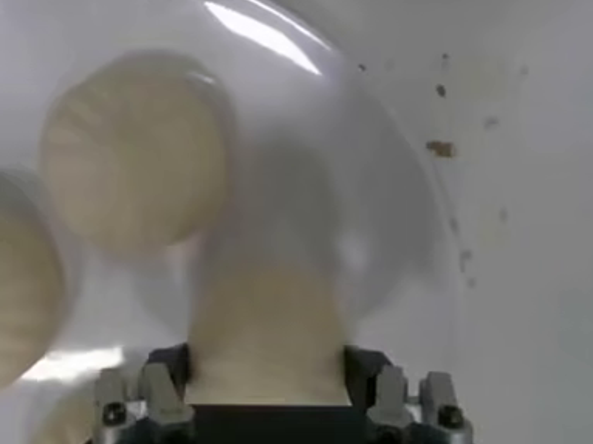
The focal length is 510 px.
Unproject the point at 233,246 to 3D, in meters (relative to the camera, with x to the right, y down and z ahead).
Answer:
(-0.031, 0.012, 0.243)

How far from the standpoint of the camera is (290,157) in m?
0.242

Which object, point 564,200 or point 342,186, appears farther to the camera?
point 564,200

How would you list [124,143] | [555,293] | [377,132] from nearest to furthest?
[124,143] → [377,132] → [555,293]

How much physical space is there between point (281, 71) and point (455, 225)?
12.0cm

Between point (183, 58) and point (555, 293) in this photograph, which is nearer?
point (183, 58)

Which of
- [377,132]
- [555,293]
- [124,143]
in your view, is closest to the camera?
[124,143]

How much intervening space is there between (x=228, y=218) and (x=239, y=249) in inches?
0.62

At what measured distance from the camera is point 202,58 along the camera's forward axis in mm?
226

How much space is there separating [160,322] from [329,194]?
0.102 metres

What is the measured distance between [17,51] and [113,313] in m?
0.124

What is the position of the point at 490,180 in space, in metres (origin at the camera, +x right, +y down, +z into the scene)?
(0.100, -0.022, 0.278)

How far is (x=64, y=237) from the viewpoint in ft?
0.741

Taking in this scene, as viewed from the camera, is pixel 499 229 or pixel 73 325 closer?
pixel 73 325

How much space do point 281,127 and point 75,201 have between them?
98 millimetres

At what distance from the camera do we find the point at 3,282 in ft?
0.637

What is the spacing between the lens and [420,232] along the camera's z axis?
254 millimetres

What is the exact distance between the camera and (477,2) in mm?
278

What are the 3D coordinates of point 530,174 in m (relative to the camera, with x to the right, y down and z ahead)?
(0.123, -0.025, 0.283)

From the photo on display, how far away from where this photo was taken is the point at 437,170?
0.272m

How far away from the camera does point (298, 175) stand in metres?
0.244

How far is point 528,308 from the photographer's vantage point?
0.924ft

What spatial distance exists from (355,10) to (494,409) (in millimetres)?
218
